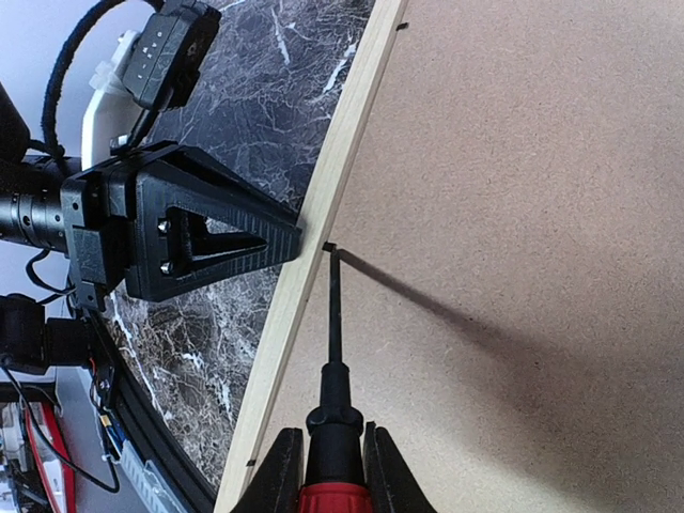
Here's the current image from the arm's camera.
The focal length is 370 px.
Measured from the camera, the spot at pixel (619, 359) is 9.6 cm away.
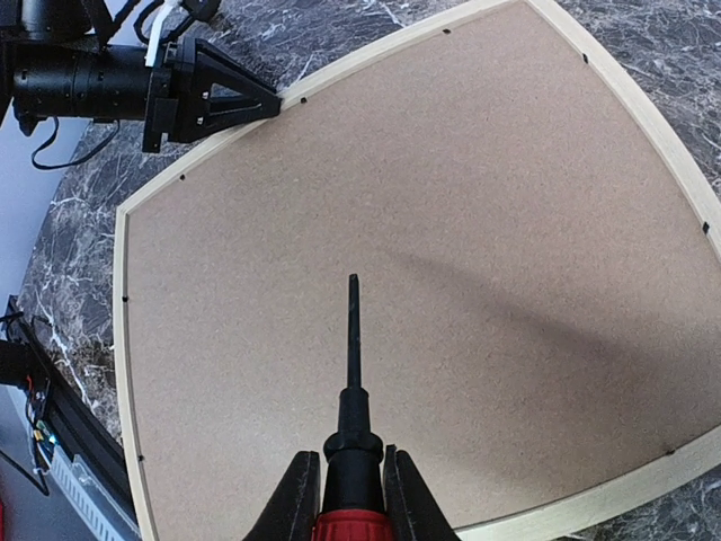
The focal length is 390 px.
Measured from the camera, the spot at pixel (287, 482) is 7.2 cm away.
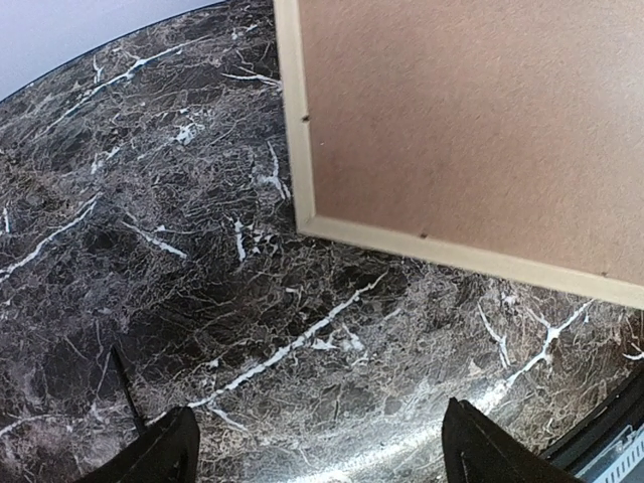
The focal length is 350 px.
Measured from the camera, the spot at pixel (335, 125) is 24.3 cm away.
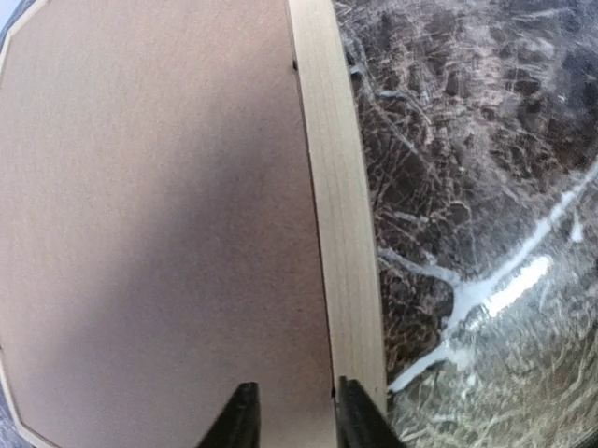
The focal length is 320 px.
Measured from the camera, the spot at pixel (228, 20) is 13.2 cm away.
